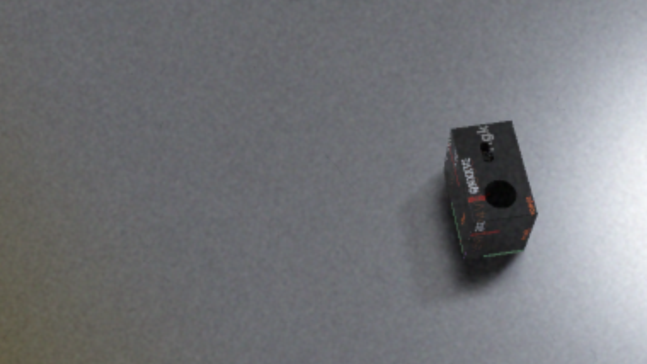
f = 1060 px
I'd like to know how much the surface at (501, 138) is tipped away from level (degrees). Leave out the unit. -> 0
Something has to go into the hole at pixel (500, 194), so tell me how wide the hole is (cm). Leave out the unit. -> 1.9
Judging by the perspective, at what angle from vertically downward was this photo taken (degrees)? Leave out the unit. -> 27
